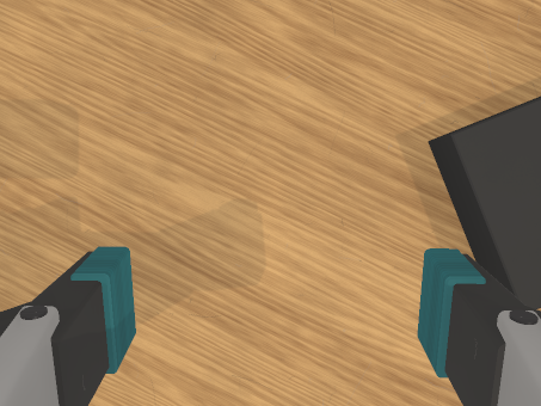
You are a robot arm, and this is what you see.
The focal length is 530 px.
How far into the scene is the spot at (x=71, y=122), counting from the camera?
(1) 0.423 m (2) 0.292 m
2
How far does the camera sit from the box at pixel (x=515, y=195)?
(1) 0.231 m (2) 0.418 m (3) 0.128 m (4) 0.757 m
1
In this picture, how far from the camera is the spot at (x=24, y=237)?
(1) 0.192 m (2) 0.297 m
2
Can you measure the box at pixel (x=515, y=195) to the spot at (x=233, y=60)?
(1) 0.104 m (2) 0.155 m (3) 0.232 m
2
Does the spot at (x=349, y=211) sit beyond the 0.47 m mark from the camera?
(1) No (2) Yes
1
